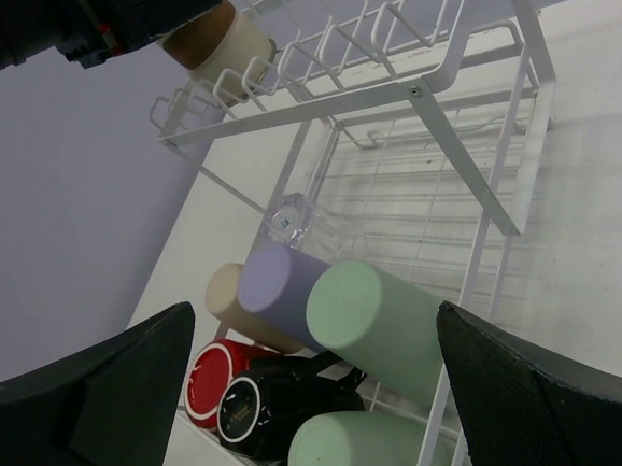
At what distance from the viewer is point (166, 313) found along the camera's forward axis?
123 mm

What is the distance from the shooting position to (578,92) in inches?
16.65

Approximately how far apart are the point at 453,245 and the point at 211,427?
29.1 centimetres

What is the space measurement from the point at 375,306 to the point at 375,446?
0.282 ft

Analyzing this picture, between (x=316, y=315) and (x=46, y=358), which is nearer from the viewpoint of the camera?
(x=316, y=315)

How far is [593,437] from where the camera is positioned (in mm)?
61

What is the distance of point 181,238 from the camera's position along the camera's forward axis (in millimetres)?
839

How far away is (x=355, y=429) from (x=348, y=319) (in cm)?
6.7

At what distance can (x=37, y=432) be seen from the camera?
0.07 meters

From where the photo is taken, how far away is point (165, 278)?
0.81 meters

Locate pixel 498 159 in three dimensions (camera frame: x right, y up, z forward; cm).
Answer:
(14.5, 5.6, 32.5)

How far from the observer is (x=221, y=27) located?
0.34 m

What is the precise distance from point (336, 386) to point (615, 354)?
0.21 metres

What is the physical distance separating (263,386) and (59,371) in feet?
0.78

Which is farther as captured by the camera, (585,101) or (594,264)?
(585,101)

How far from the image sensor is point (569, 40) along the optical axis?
459mm

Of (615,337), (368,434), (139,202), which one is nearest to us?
(368,434)

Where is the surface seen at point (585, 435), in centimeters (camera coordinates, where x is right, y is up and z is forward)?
(4.3, -3.1, 6.3)

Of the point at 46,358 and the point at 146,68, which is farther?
the point at 146,68

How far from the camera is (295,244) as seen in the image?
15.71 inches

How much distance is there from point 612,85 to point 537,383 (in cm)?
44.3

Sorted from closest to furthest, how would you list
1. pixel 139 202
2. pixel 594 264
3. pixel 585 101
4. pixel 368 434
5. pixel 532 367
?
1. pixel 532 367
2. pixel 368 434
3. pixel 594 264
4. pixel 585 101
5. pixel 139 202

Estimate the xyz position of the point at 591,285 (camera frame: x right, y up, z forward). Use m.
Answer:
(0.227, -0.043, 0.335)
